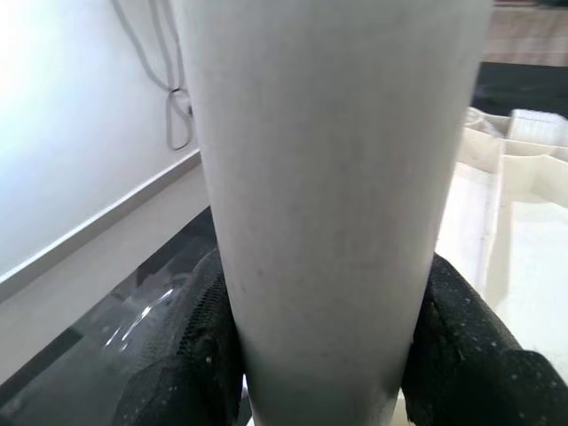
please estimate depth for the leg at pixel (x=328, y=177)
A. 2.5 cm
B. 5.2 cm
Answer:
B
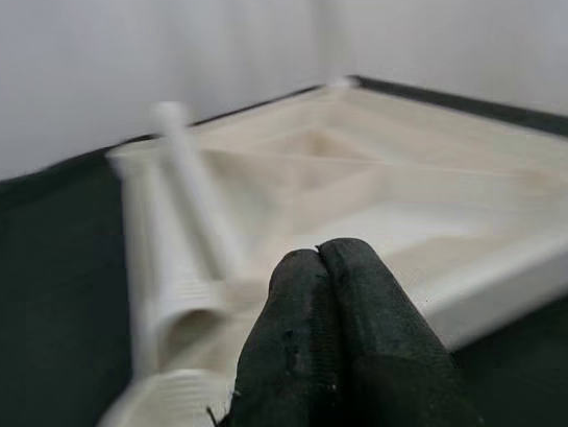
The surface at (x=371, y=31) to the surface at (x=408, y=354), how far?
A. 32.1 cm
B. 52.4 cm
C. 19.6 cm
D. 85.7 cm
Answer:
D
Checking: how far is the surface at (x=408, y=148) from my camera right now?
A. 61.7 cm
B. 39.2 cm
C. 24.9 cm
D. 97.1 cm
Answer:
B
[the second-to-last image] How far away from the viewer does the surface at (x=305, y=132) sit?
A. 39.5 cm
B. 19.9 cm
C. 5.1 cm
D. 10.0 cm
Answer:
C
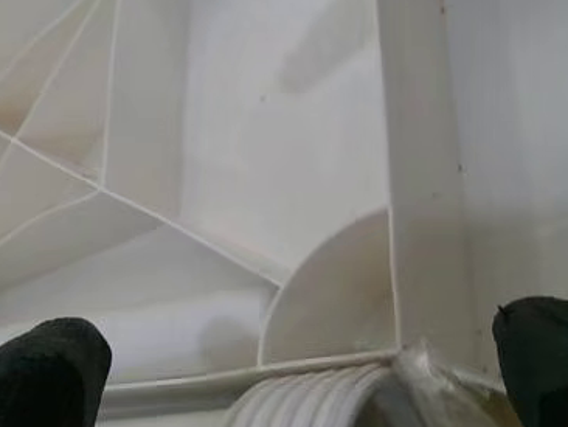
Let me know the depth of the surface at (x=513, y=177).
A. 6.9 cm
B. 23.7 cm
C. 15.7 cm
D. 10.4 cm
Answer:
C
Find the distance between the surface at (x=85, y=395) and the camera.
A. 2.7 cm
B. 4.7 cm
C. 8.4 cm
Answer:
C
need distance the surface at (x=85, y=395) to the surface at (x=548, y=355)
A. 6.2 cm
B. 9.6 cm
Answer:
A
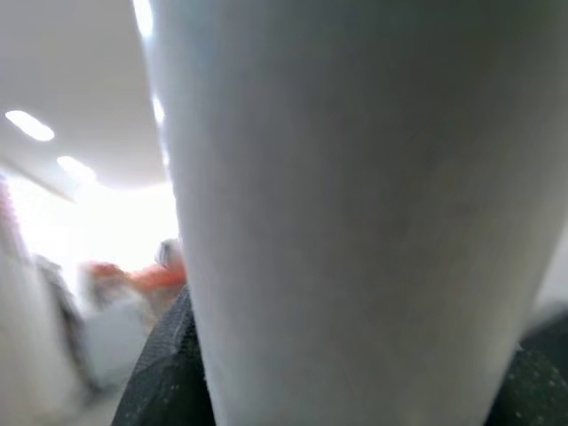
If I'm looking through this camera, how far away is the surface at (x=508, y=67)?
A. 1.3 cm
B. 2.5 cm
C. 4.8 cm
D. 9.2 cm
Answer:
C
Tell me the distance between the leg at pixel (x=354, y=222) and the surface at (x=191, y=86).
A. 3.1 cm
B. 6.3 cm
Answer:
A
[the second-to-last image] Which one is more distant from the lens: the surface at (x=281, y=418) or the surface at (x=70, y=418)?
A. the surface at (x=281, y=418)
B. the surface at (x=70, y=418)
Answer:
A
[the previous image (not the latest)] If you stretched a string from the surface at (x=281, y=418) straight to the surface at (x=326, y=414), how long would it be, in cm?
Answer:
1.0 cm
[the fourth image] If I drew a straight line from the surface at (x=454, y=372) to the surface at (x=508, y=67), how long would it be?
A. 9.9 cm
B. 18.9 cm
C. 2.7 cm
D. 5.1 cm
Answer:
D
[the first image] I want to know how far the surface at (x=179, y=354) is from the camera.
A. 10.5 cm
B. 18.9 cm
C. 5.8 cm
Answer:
C
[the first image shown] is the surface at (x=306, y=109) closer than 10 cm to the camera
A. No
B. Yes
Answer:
B
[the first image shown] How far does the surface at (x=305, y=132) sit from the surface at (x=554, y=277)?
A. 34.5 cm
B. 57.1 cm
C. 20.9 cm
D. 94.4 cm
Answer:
C
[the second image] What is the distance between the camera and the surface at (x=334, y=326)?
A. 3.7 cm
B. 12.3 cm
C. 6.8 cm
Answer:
C
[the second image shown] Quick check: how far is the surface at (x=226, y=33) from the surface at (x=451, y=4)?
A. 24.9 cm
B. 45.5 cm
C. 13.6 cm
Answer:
B
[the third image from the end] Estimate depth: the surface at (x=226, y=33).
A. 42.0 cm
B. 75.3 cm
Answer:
B
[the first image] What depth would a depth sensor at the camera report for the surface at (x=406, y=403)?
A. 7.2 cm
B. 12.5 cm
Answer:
A
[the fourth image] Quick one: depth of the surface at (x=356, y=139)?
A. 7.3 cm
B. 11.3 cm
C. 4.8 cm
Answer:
C
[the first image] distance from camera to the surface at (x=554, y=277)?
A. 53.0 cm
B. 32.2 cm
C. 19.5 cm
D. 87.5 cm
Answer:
C
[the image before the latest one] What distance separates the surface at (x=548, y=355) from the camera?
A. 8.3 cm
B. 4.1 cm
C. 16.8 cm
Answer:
A
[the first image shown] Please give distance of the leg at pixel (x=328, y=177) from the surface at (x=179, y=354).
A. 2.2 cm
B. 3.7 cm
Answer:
B
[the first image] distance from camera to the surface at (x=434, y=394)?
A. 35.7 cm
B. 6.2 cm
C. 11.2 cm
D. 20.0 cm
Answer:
B
